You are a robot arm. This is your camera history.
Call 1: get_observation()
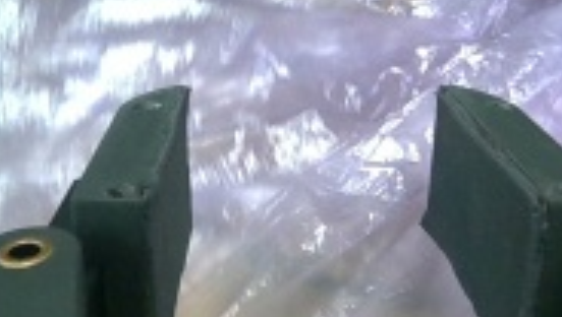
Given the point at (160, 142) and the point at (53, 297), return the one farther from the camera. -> For the point at (160, 142) versus the point at (53, 297), the deeper object is the point at (160, 142).
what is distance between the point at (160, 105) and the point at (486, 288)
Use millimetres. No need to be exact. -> As the crow flies, the point at (160, 105) to the point at (486, 288) is 51 mm.
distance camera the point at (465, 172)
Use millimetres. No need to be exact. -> The distance between the lens and the point at (465, 172) is 93 mm.
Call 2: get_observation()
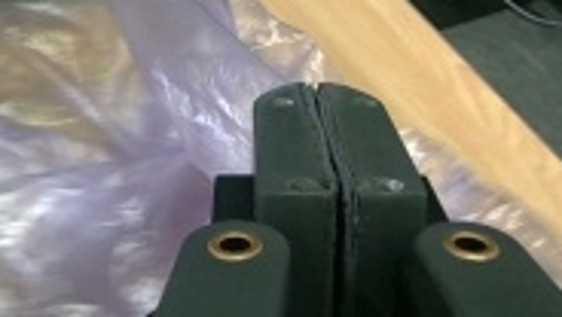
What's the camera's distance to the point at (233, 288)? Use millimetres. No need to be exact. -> From where the picture was taken, the point at (233, 288) is about 65 mm away.
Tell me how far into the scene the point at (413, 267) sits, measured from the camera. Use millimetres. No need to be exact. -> The z-distance from the camera to the point at (413, 267) is 74 mm.
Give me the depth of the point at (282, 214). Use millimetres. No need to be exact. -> The camera is separated from the point at (282, 214) by 82 mm.
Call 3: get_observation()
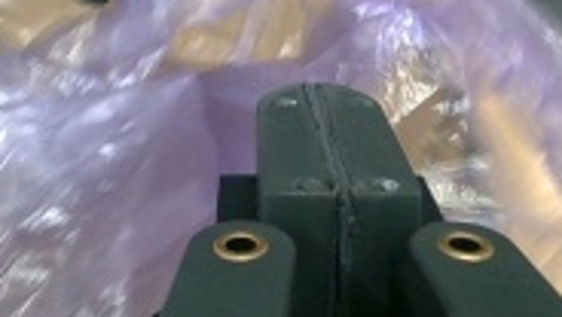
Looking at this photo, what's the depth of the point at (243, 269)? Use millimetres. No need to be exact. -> The distance between the lens and the point at (243, 269) is 72 mm.
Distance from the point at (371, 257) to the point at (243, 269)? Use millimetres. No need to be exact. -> The point at (243, 269) and the point at (371, 257) sit about 21 mm from each other.
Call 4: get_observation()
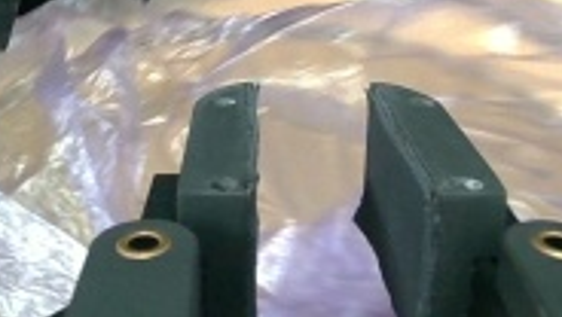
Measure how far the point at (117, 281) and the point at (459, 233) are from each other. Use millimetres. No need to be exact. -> The estimated distance from the point at (459, 233) to the point at (117, 281) is 40 mm.
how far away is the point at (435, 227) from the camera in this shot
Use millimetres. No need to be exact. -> In this image, the depth of the point at (435, 227) is roughly 80 mm.
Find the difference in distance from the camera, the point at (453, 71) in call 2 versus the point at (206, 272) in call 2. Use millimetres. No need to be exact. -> The extra depth of the point at (453, 71) in call 2 over the point at (206, 272) in call 2 is 486 mm.
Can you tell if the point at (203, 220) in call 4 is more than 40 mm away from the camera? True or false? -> True
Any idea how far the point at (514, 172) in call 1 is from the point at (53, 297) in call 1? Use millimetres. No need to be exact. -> From the point at (514, 172) in call 1 to the point at (53, 297) in call 1 it is 53 mm.
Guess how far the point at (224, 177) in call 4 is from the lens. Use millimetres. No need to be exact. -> The camera is separated from the point at (224, 177) in call 4 by 82 mm.
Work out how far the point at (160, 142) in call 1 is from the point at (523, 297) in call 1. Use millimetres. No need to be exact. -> The Euclidean distance from the point at (160, 142) in call 1 to the point at (523, 297) in call 1 measures 48 mm.
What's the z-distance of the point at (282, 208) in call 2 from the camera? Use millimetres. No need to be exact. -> The distance from the camera to the point at (282, 208) in call 2 comes out to 81 mm.
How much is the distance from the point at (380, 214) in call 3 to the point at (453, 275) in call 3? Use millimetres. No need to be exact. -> The actual distance between the point at (380, 214) in call 3 and the point at (453, 275) in call 3 is close to 16 mm.
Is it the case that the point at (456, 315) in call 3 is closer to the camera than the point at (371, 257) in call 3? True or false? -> True
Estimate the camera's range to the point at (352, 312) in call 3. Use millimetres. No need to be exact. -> The estimated depth of the point at (352, 312) in call 3 from the camera is 88 mm.
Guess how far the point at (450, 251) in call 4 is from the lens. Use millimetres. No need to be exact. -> The distance between the lens and the point at (450, 251) in call 4 is 81 mm.
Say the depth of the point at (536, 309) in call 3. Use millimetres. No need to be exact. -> The point at (536, 309) in call 3 sits 67 mm from the camera.
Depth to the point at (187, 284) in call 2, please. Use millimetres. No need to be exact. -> The point at (187, 284) in call 2 has a depth from the camera of 66 mm.
